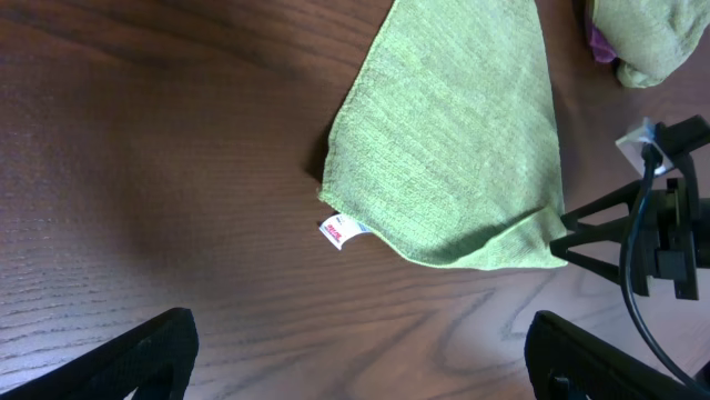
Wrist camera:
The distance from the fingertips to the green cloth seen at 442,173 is 23cm.
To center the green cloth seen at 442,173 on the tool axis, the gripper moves 7cm right and 4cm down.
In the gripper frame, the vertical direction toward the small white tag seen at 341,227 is down.
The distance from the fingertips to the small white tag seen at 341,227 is 16cm.
